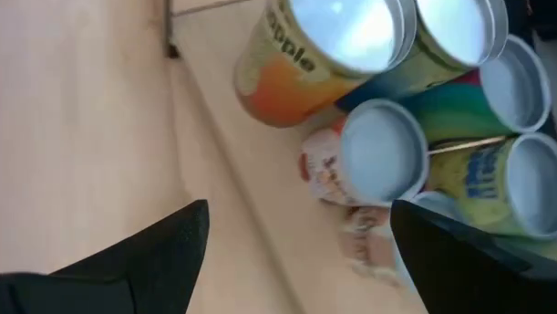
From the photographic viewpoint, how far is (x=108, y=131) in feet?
0.709

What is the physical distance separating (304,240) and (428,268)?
130mm

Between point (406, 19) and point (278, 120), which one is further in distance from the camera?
point (278, 120)

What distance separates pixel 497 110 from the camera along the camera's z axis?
0.182 meters

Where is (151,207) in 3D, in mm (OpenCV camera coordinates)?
(-94, 38, 219)

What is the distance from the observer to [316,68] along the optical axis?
0.141 metres

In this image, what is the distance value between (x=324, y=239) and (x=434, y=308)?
13.3 cm

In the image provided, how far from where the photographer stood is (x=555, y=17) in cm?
190.4

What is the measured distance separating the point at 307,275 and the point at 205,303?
0.082 m

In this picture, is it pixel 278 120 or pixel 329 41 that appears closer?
pixel 329 41

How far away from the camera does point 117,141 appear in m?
0.217

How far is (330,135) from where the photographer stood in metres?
0.187

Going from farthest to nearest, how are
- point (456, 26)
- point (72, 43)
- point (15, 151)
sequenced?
1. point (72, 43)
2. point (15, 151)
3. point (456, 26)

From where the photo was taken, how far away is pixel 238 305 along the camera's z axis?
0.755ft

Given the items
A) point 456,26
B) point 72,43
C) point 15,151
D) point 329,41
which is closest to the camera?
point 329,41

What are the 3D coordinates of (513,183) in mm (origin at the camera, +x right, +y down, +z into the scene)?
(144, 16, 181)

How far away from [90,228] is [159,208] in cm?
4.7

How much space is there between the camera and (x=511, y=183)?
17.6cm

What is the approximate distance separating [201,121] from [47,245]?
13.5 centimetres

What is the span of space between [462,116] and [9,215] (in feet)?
0.988

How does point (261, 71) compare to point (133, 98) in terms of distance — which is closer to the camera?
point (261, 71)

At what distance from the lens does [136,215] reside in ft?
0.704

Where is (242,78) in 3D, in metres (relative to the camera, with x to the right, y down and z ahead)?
(-0.024, -0.052, 0.197)
